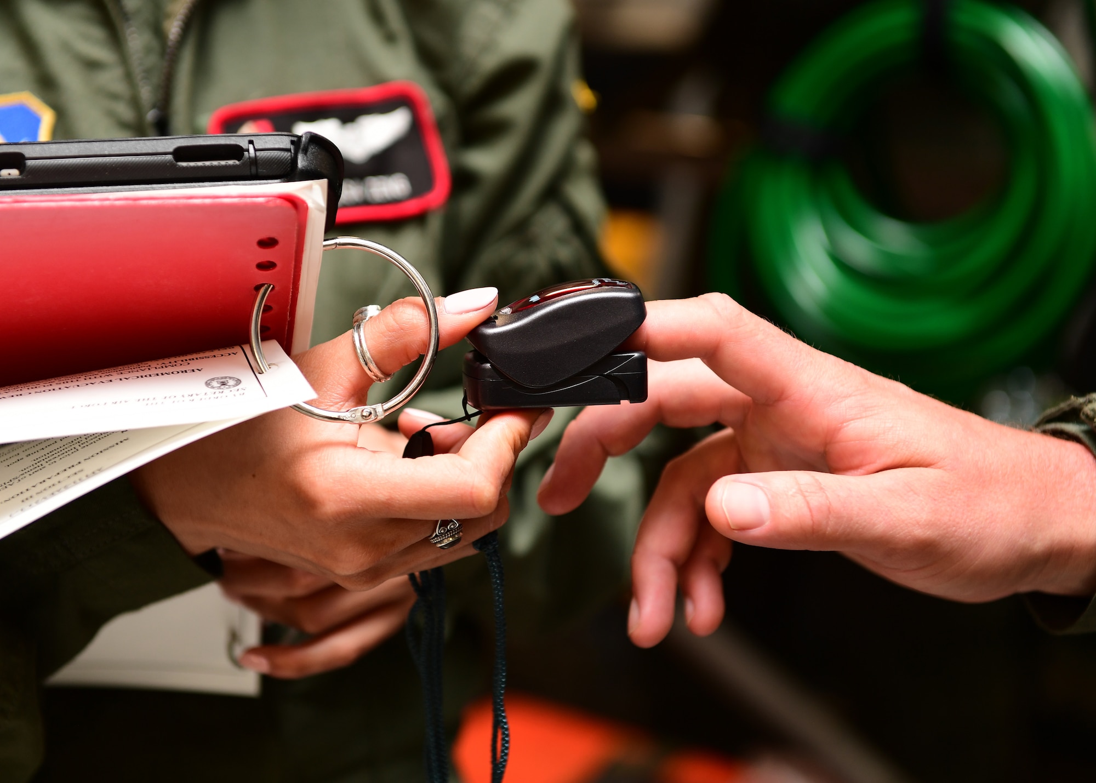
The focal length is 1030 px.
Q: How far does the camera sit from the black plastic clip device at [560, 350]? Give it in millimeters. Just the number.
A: 305
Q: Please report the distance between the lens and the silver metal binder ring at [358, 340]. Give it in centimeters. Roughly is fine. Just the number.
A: 30
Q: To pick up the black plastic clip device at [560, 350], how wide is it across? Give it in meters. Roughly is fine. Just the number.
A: 0.04
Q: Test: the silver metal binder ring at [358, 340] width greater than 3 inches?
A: No
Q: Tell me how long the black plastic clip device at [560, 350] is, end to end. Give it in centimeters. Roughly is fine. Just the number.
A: 6
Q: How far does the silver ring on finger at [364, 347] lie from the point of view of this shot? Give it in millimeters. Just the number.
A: 302
